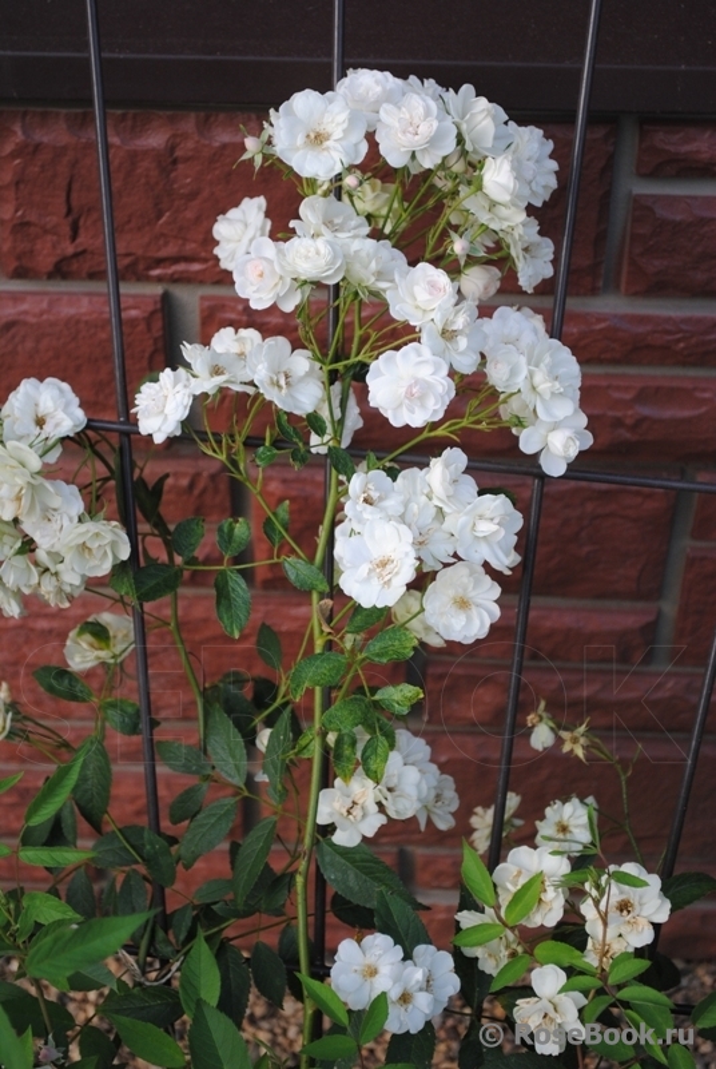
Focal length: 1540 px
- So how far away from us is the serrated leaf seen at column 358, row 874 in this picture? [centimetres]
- The serrated leaf seen at column 358, row 874 sits about 74.9 cm away.
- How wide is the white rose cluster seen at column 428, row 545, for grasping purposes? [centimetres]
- Just about 8.4 cm.
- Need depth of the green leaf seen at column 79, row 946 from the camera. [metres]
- It's 0.603 m away.
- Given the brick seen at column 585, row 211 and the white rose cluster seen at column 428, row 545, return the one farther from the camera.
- The brick is the farther one.
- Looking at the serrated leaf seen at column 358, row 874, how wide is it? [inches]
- My estimate is 1.0 in.
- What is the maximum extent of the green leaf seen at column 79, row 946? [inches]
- Roughly 2.1 in at its longest.
